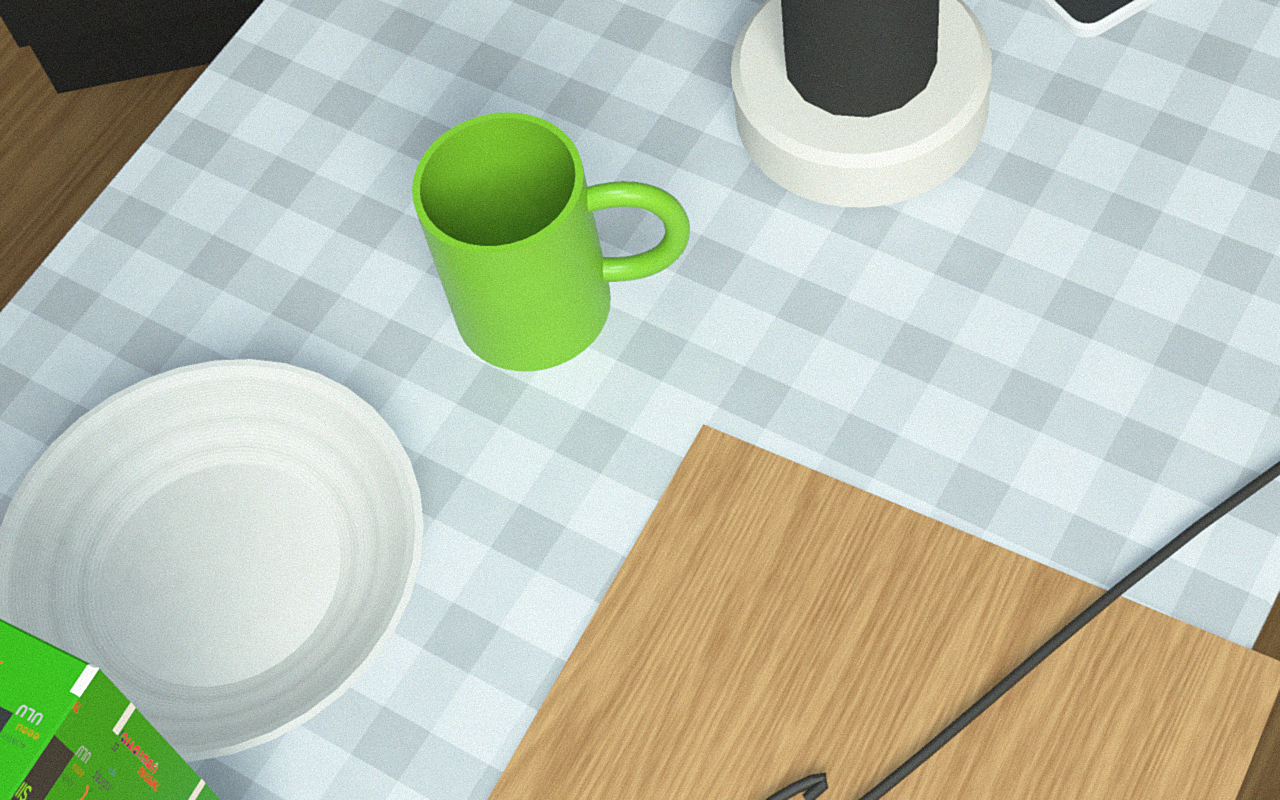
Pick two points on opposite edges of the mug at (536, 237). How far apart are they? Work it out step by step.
True size: about 10.1 cm
Edges: (439, 137), (608, 310)
Size in pixels = sqrt((608 - 439)^2 + (310 - 137)^2) = 242 px
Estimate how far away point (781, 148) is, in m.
0.784
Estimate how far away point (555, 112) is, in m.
0.846
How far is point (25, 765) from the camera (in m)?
0.507
